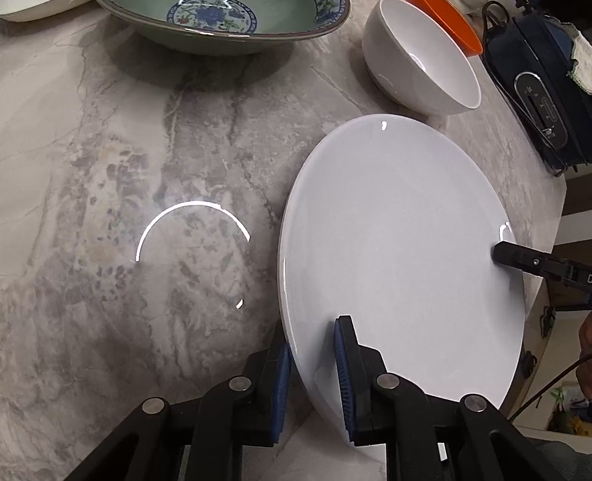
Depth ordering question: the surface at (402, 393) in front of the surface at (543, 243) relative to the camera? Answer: Yes
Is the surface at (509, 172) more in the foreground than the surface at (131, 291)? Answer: No
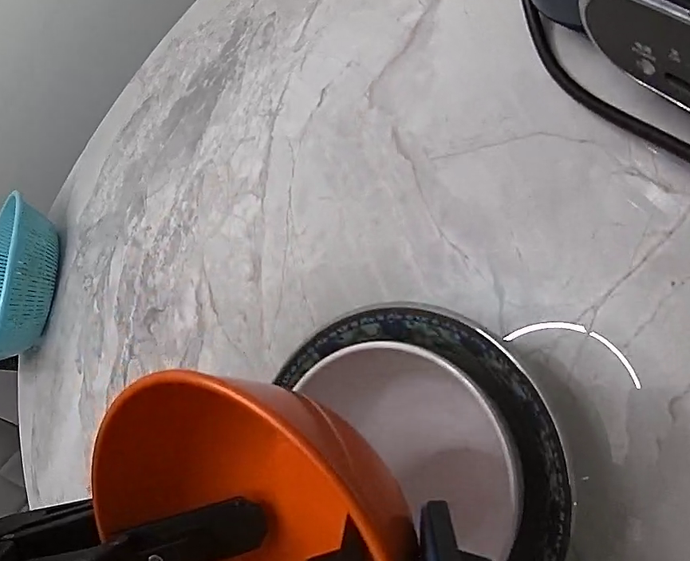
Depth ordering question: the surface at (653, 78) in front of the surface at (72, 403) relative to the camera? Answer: Yes
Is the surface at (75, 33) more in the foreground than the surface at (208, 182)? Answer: No
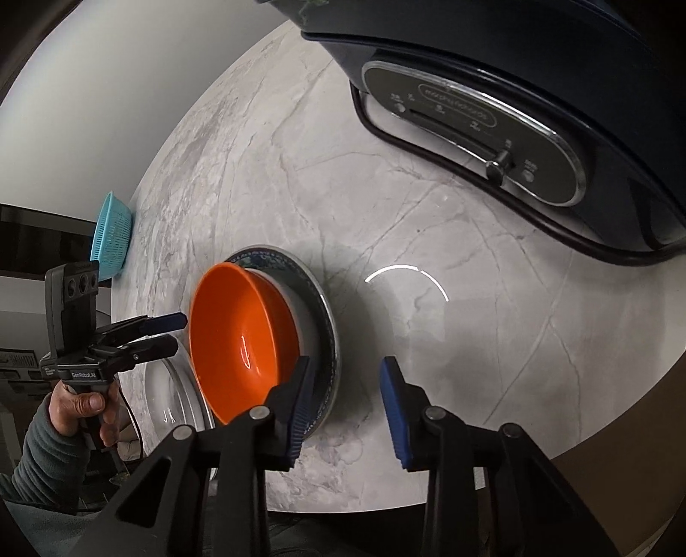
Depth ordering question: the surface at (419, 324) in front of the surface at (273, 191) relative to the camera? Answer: Yes
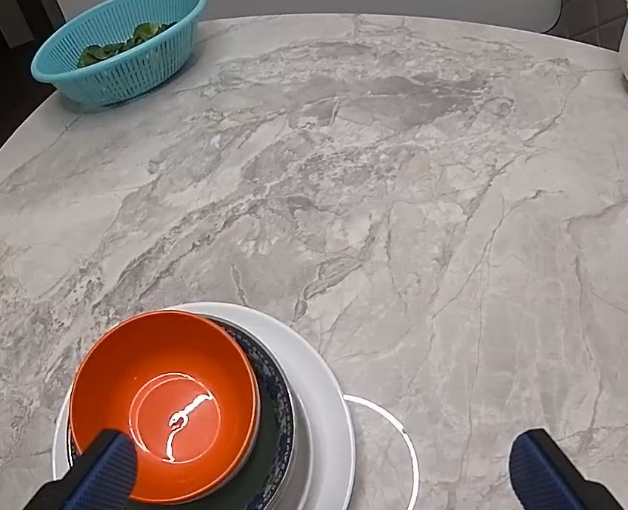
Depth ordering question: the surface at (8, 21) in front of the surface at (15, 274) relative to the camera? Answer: No
